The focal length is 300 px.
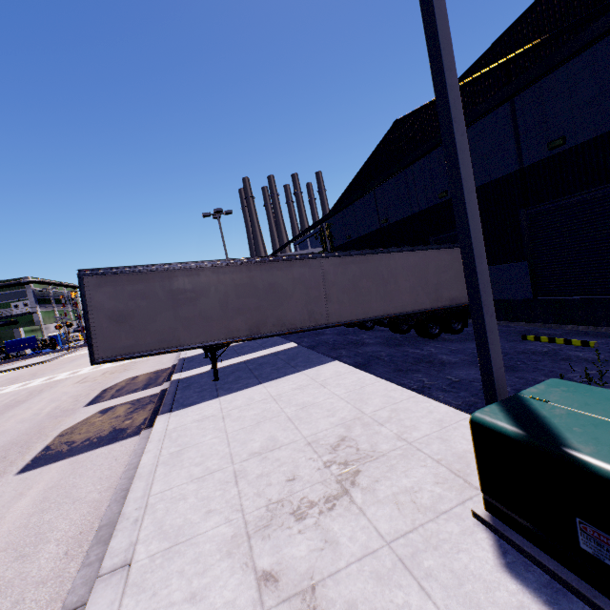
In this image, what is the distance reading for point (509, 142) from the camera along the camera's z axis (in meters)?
11.6

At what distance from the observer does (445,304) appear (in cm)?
1332

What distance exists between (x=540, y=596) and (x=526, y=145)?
13.5m

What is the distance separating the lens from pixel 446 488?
11.6ft

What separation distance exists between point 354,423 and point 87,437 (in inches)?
296

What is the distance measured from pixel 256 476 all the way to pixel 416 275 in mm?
10614

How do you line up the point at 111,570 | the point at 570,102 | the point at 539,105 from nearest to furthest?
1. the point at 111,570
2. the point at 570,102
3. the point at 539,105

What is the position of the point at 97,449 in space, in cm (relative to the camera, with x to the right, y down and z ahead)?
(-498, 347, 733)

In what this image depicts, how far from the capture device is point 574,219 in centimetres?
1043

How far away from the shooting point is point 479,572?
2.54 m

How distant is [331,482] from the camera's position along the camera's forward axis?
4.03 metres

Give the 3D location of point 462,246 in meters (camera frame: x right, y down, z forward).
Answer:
(1.79, -0.66, 3.46)

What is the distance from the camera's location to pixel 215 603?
273 cm

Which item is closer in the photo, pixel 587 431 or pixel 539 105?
pixel 587 431

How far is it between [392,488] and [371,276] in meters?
9.18

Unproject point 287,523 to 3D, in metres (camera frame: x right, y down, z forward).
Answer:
(-0.20, 2.50, 3.49)

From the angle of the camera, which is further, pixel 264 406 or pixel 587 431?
pixel 264 406

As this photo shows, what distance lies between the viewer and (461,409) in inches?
249

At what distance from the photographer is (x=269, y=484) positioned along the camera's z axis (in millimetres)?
4254

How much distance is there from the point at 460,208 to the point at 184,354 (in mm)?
17077

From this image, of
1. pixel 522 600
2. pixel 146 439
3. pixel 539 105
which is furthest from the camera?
pixel 539 105

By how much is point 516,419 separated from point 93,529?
18.8 ft

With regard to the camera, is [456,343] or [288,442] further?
[456,343]
